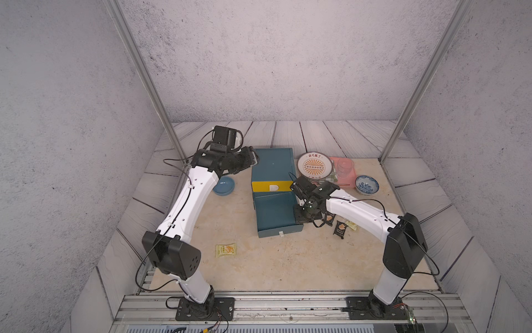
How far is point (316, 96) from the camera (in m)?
0.981
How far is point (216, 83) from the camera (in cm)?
93.6
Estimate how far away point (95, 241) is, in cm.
64.0
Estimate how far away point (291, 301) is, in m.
0.770
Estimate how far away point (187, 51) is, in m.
0.835
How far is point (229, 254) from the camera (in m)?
0.873
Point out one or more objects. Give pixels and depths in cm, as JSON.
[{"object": "blue white patterned bowl", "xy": [366, 185], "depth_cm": 108.9}, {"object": "aluminium mounting rail", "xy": [251, 308], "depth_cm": 76.1}, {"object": "clear glass cup", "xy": [345, 166], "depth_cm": 114.5}]
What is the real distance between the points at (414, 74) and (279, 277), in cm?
102.2
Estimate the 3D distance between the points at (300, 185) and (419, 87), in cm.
73.3
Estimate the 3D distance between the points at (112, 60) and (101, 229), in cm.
57.1
